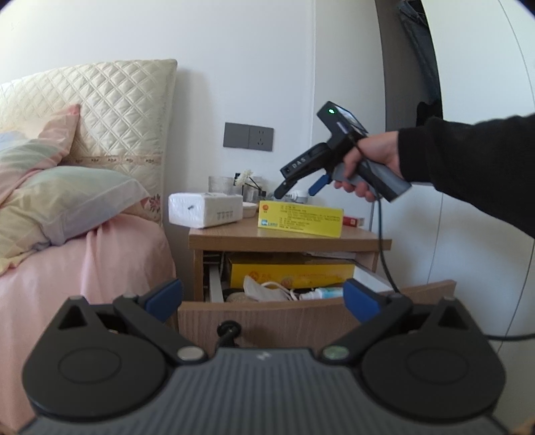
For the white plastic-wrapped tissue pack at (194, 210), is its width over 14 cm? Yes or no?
no
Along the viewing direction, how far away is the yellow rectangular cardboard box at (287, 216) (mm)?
462 mm, roughly.
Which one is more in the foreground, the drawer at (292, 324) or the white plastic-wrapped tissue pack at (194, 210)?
That would be the drawer.
